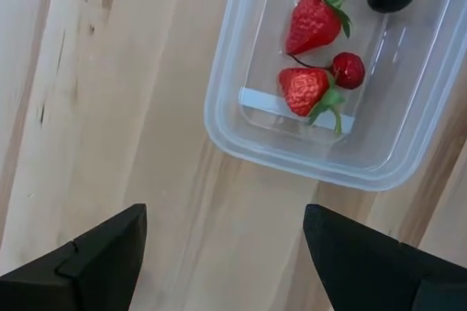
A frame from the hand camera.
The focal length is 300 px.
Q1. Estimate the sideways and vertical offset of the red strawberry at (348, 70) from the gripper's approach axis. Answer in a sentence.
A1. It's 8.2 cm to the right and 5.0 cm up.

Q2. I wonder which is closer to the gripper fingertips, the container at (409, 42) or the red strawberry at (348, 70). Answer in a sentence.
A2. Closest is the red strawberry.

